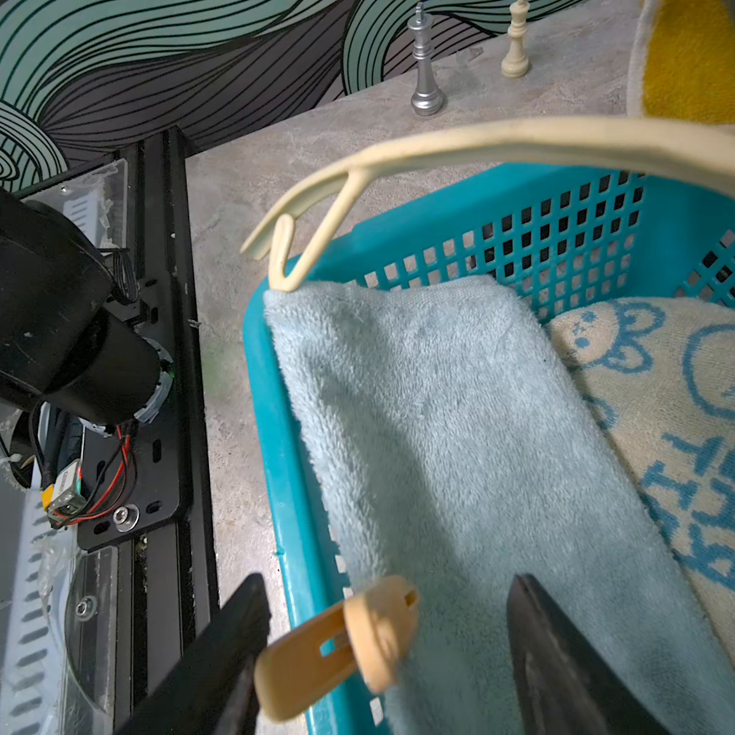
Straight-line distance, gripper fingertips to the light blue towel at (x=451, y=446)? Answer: It's 0.084 m.
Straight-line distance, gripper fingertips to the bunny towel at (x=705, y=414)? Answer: It's 0.170 m.
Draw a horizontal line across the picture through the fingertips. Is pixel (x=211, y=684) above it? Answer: No.
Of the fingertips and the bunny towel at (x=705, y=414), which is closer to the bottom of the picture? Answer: The fingertips are nearer the bottom of the picture than the bunny towel at (x=705, y=414).
